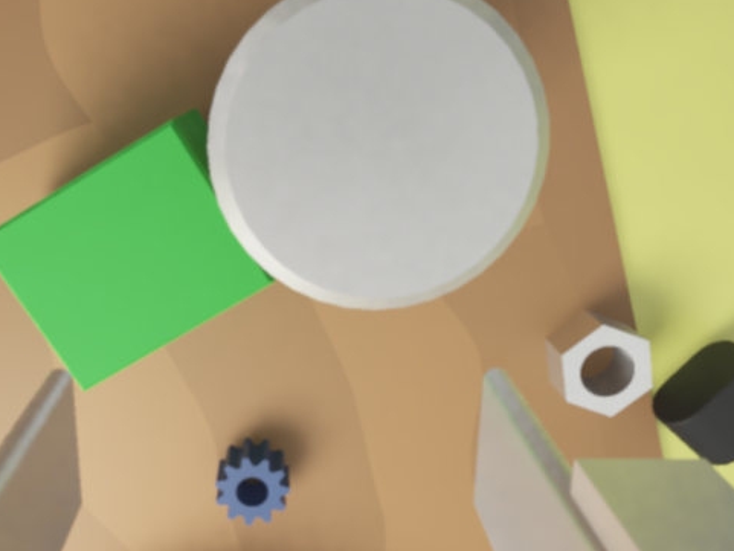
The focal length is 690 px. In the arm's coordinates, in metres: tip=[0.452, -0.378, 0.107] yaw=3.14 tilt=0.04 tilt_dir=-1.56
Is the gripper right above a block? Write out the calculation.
Block: pixel (127, 254)
Going straight down, the gripper lands at: (279, 215)
Offset right in the picture ≈ -0.044 m
Offset up in the picture ≈ 0.002 m
Picture right, in the arm's axes = (cos(yaw), sin(yaw)) = (cos(3.14), sin(3.14)) = (-1.000, 0.002)
Picture up, in the arm's axes = (-sin(yaw), cos(yaw)) = (-0.002, -1.000)
Move = offset right × picture right + offset up × picture up = -0.044 × (-1.000, 0.002) + 0.002 × (-0.002, -1.000) = (0.044, -0.002) m
Goal = tip + move = (0.452, -0.378) + (0.044, -0.002) = (0.496, -0.380) m
Length of the move = √(0.044² + (-0.002)²) = 0.044 m
Lined up (within 0.02 m)? 0.044 ≥ 0.02, so no
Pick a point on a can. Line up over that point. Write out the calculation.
Can: pixel (379, 138)
Going straight down, the gripper lands at: (279, 215)
Offset right in the picture ≈ 0.021 m
Offset up in the picture ≈ 0.040 m
Picture right, in the arm's axes = (cos(yaw), sin(yaw)) = (cos(3.14), sin(3.14)) = (-1.000, 0.002)
Picture up, in the arm's axes = (-sin(yaw), cos(yaw)) = (-0.002, -1.000)
Move = offset right × picture right + offset up × picture up = 0.021 × (-1.000, 0.002) + 0.040 × (-0.002, -1.000) = (-0.021, -0.040) m
Goal = tip + move = (0.452, -0.378) + (-0.021, -0.040) = (0.431, -0.418) m
Length of the move = √((-0.021)² + (-0.040)²) = 0.045 m
Already lined up (within 0.02 m)? 0.045 ≥ 0.02, so no
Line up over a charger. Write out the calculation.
Charger: pixel (719, 403)
Going straight down, the gripper lands at: (279, 215)
Offset right in the picture ≈ 0.159 m
Offset up in the picture ≈ -0.064 m
Picture right, in the arm's axes = (cos(yaw), sin(yaw)) = (cos(3.14), sin(3.14)) = (-1.000, 0.002)
Picture up, in the arm's axes = (-sin(yaw), cos(yaw)) = (-0.002, -1.000)
Move = offset right × picture right + offset up × picture up = 0.159 × (-1.000, 0.002) + (-0.064) × (-0.002, -1.000) = (-0.159, 0.064) m
Goal = tip + move = (0.452, -0.378) + (-0.159, 0.064) = (0.293, -0.314) m
Length of the move = √((-0.159)² + 0.064²) = 0.171 m
Already lined up (within 0.02 m)? 0.171 ≥ 0.02, so no
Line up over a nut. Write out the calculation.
Nut: pixel (609, 382)
Going straight down, the gripper lands at: (279, 215)
Offset right in the picture ≈ 0.127 m
Offset up in the picture ≈ -0.064 m
Picture right, in the arm's axes = (cos(yaw), sin(yaw)) = (cos(3.14), sin(3.14)) = (-1.000, 0.002)
Picture up, in the arm's axes = (-sin(yaw), cos(yaw)) = (-0.002, -1.000)
Move = offset right × picture right + offset up × picture up = 0.127 × (-1.000, 0.002) + (-0.064) × (-0.002, -1.000) = (-0.127, 0.064) m
Goal = tip + move = (0.452, -0.378) + (-0.127, 0.064) = (0.325, -0.314) m
Length of the move = √((-0.127)² + 0.064²) = 0.142 m
Already lined up (within 0.02 m)? 0.142 ≥ 0.02, so no
